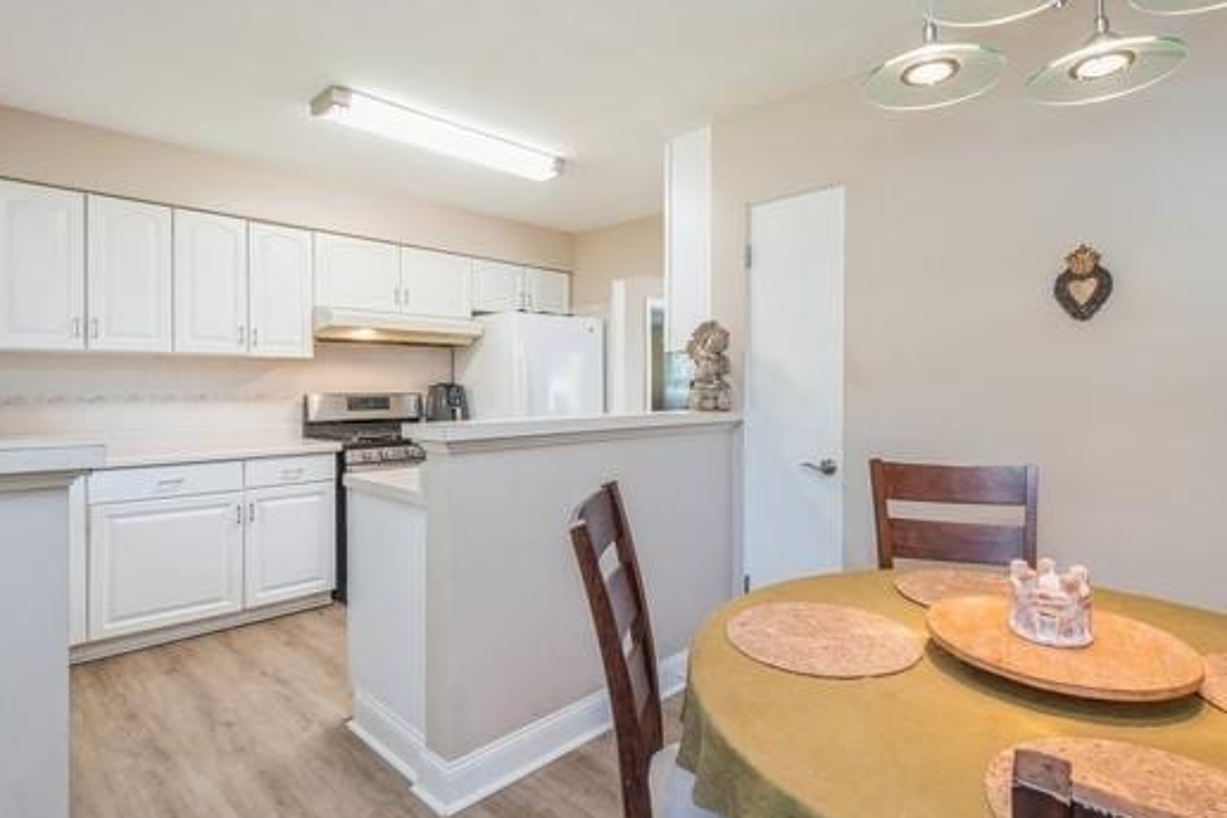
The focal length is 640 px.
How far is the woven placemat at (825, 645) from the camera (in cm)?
120.6
